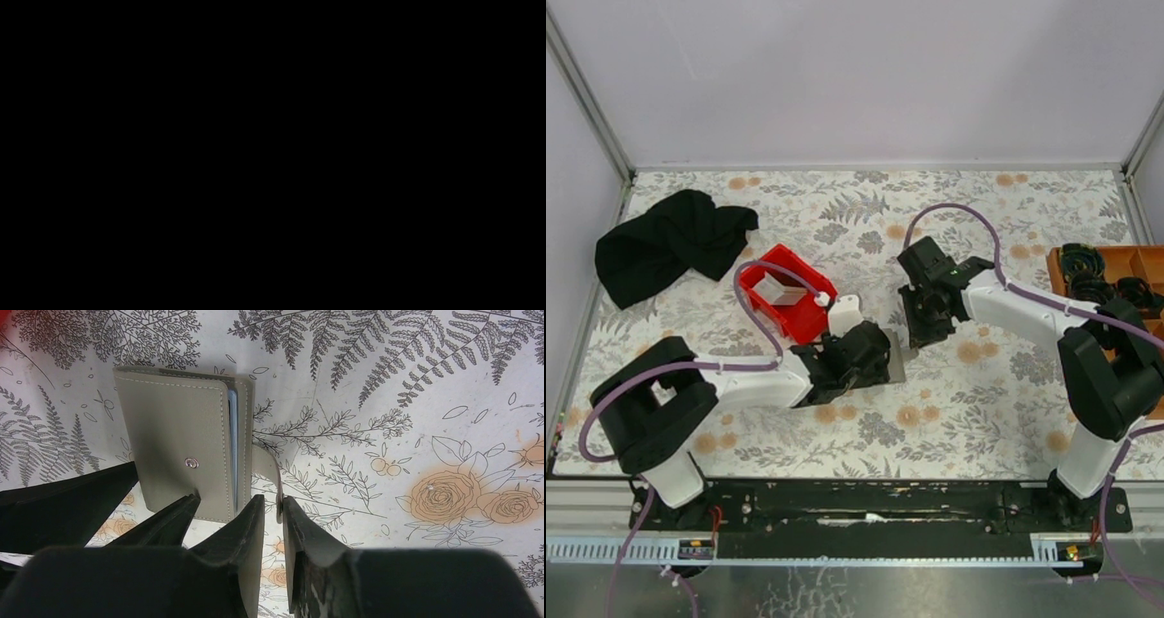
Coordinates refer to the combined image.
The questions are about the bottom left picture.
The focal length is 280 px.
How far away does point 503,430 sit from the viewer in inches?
5.90

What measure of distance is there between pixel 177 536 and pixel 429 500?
16.4 centimetres

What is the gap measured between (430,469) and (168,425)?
160 millimetres

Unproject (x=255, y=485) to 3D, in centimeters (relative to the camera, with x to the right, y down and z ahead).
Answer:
(-1.3, 1.3, 19.7)

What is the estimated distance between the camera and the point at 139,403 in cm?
16.0

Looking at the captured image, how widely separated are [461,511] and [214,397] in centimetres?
17.0

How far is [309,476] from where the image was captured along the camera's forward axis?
18.6cm

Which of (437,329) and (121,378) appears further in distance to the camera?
(121,378)

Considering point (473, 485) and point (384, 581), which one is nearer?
point (384, 581)

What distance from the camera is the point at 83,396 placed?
0.185 metres

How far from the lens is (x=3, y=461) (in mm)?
230

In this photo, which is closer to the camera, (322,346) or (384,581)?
(384,581)

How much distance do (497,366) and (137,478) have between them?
228 millimetres

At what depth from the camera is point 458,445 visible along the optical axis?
15.8 cm

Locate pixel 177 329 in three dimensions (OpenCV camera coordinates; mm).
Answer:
(-54, -76, 153)

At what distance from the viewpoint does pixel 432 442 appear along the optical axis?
160 mm

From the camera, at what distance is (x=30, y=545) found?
0.155m
